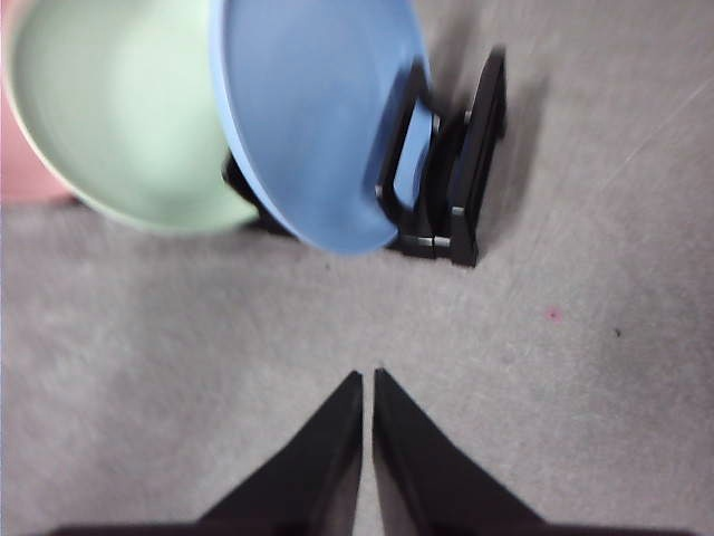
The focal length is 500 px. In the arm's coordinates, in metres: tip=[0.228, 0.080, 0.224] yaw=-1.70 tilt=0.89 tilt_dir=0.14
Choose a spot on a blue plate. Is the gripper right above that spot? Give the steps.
Blue plate: at (314, 112)
Spot straight below the gripper: (469, 470)
Error right in the image ≈ -0.060 m
Error up in the image ≈ 0.186 m
Image right, in the arm's axes = (cos(yaw), sin(yaw)) = (cos(-1.70), sin(-1.70)) = (-0.129, -0.992)
Image up, in the arm's axes = (-sin(yaw), cos(yaw)) = (0.992, -0.129)
Move = error right × image right + error up × image up = -0.060 × (-0.129, -0.992) + 0.186 × (0.992, -0.129) = (0.192, 0.036) m
Target = tip + move = (0.228, 0.080) + (0.192, 0.036) = (0.420, 0.116) m
Length of the move = √(0.192² + 0.036²) = 0.195 m
Lined up (within 0.02 m)? 0.195 ≥ 0.02, so no
